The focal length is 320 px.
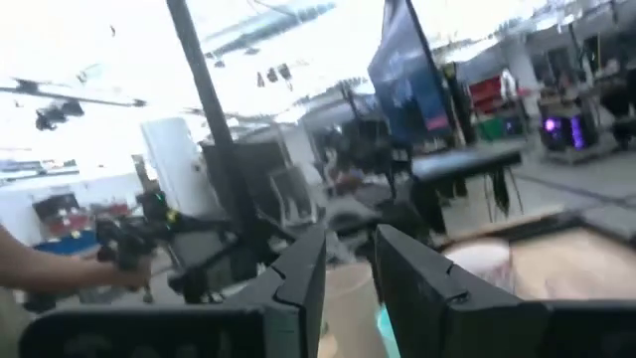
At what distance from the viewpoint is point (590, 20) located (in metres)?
3.913

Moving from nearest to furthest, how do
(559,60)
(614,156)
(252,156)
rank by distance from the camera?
1. (252,156)
2. (614,156)
3. (559,60)

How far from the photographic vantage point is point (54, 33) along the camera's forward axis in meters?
3.176

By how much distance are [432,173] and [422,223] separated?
0.368 metres

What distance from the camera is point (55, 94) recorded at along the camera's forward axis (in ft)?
11.013

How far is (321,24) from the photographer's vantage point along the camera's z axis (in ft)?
12.972

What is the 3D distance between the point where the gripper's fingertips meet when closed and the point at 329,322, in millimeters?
359

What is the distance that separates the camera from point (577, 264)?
57.6 centimetres

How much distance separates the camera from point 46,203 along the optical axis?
271.4cm

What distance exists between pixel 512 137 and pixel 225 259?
201.48 inches

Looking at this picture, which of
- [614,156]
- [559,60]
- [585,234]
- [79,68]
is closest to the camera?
[585,234]

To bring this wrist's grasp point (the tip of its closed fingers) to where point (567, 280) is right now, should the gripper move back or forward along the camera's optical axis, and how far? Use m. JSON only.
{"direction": "forward", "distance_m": 0.432}

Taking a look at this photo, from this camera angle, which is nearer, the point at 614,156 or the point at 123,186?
the point at 123,186

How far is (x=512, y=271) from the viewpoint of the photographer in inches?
14.96

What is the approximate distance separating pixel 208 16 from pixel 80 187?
7.413 feet

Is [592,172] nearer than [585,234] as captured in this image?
No

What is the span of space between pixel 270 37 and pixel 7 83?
272.1 cm

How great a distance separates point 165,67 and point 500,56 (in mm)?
4579

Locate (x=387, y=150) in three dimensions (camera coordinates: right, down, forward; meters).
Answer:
(0.133, -0.060, 0.635)

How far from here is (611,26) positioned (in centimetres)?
379.9

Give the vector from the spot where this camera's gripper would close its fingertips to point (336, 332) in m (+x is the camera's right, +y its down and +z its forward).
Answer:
(0.012, 0.182, 0.315)

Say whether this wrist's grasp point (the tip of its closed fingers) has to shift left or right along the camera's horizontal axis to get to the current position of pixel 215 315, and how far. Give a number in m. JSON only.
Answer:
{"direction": "left", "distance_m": 0.022}

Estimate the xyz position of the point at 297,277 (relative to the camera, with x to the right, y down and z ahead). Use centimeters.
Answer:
(-0.5, 2.0, 6.8)

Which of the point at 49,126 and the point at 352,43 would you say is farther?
the point at 352,43

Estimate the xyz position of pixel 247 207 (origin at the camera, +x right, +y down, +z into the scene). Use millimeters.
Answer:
(-183, 67, 829)

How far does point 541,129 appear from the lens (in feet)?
14.405

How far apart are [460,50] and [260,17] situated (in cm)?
274.5
